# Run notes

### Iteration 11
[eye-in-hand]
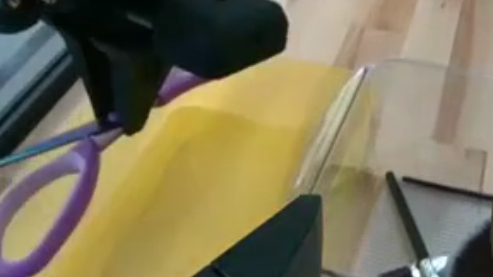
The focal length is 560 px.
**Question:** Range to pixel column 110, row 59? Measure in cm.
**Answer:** 31.5 cm.

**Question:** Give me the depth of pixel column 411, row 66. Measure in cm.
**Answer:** 47.8 cm.

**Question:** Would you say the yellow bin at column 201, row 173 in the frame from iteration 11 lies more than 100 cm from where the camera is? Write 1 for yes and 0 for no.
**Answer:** 0


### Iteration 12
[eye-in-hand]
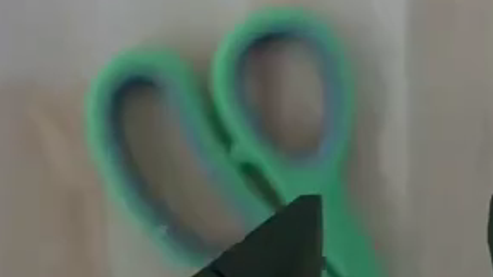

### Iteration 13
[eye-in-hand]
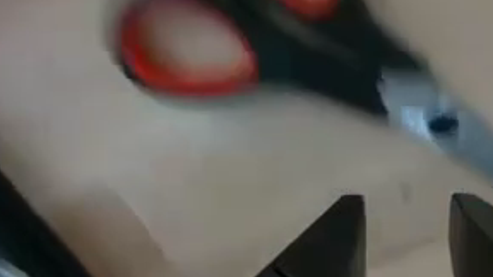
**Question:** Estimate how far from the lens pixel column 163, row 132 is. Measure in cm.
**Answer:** 21.2 cm.


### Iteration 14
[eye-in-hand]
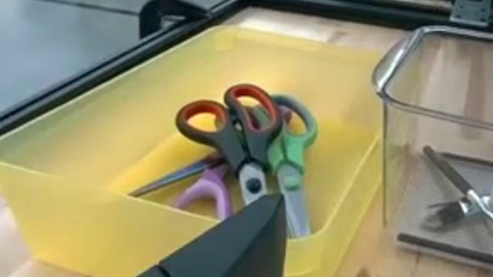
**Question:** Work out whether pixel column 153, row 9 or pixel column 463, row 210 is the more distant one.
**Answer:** Pixel column 153, row 9.

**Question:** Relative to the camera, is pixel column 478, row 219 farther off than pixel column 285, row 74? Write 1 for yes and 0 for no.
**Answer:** 0

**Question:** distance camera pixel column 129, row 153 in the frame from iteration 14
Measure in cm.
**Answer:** 42.4 cm.

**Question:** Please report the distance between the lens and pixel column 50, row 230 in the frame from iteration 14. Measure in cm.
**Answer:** 31.8 cm.

